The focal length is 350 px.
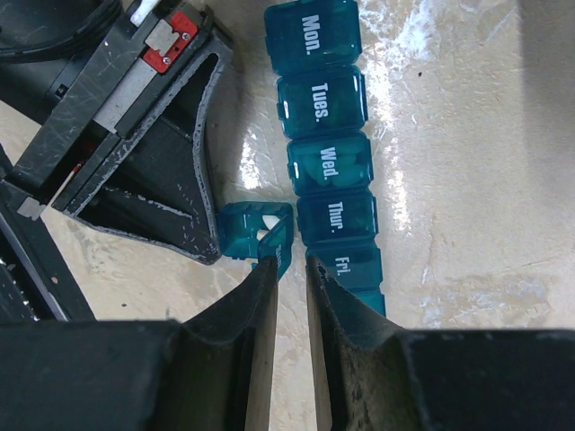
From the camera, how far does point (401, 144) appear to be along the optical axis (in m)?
0.186

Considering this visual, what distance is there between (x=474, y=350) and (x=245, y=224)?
17.0 centimetres

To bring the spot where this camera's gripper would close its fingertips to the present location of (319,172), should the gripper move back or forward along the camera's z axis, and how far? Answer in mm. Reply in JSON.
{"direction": "forward", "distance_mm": 22}

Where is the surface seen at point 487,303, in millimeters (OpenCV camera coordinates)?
(119, 51, 216)

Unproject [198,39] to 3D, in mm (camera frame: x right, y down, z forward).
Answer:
(-31, -58, 112)

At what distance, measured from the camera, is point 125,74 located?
11.4 cm

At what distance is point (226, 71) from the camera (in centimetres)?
18.0

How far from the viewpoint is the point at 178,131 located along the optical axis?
0.144 metres

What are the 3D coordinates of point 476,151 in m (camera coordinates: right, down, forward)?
(0.095, -0.036, 0.184)

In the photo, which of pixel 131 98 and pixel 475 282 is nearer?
pixel 131 98

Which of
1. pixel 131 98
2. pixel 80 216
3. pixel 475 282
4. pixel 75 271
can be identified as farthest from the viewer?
pixel 75 271

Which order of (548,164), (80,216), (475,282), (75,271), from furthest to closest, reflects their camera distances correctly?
(75,271) → (475,282) → (548,164) → (80,216)

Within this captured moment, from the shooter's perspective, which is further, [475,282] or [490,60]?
[475,282]

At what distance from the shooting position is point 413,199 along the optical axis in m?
0.196

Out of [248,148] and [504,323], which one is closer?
[248,148]

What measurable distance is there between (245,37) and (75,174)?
102mm

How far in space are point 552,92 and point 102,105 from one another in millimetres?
199

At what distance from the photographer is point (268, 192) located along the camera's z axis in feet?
0.666

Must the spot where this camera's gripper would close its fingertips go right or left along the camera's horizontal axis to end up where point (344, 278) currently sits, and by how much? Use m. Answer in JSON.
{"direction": "right", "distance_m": 0.028}

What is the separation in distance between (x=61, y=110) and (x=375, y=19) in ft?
0.455

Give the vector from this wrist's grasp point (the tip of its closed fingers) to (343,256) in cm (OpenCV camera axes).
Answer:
(2.7, 0.1, 3.8)

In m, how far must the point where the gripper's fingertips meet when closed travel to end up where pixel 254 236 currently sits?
0.055

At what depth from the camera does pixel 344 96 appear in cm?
15.8

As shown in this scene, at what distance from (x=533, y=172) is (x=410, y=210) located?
0.066 meters

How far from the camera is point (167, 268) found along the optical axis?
22.8 centimetres

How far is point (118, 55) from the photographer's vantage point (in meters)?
0.109

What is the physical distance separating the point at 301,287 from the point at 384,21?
15.3 cm
